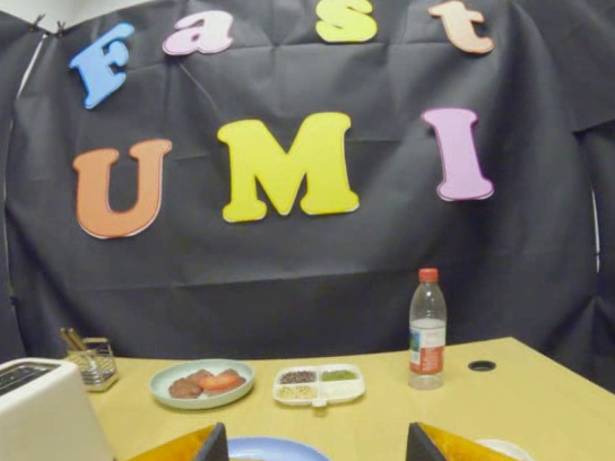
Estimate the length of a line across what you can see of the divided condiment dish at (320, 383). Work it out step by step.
Actual size ≈ 16.2 cm
Edge pixels: (272, 389), (365, 382)
Size in the image = sqrt((365 - 272)^2 + (389 - 382)^2) = 93 px
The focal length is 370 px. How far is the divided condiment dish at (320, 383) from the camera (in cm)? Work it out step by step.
Distance = focal length * actual size / size in the image = 370 * 16.2 / 93 = 64.5 cm
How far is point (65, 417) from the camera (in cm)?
27.0
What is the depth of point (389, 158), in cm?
90.5
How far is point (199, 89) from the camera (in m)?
0.873
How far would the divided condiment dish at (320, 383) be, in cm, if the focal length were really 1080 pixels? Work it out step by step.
Distance = focal length * actual size / size in the image = 1080 * 16.2 / 93 = 188.1 cm
